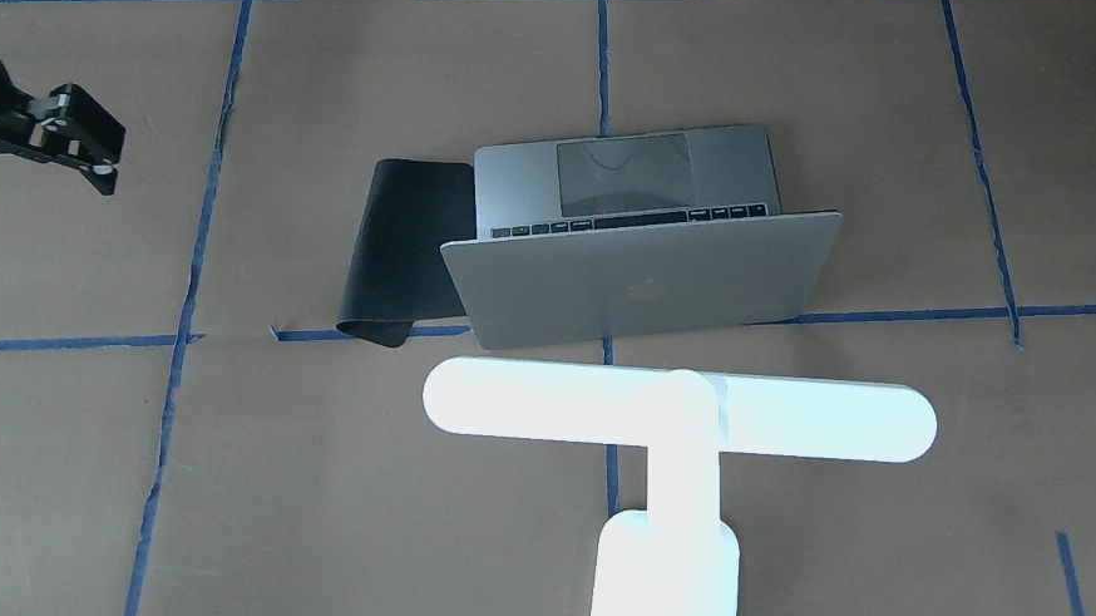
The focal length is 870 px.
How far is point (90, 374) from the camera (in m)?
0.794
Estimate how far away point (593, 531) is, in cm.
75.2
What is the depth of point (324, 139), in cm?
90.5
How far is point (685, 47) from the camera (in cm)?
96.8
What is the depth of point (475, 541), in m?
0.753
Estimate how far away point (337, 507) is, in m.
0.757
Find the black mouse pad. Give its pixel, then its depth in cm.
(399, 276), 83.8 cm
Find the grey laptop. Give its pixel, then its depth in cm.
(573, 242), 65.0 cm
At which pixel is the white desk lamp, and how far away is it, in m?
(665, 586), 0.423 m
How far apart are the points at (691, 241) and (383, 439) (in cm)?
35.2
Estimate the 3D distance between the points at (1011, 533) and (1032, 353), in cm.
17.5
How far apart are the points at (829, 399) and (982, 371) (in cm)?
43.2
